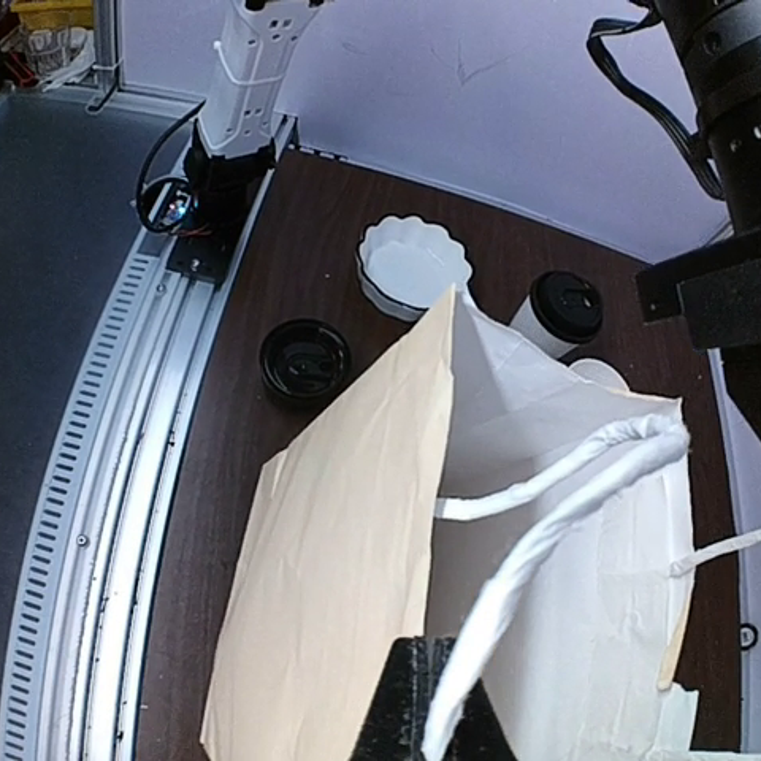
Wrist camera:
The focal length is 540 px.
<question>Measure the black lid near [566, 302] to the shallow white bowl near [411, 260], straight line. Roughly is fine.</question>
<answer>About 20 cm.</answer>
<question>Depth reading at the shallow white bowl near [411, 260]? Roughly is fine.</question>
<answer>About 64 cm.</answer>
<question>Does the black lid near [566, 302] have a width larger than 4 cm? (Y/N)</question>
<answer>Y.</answer>
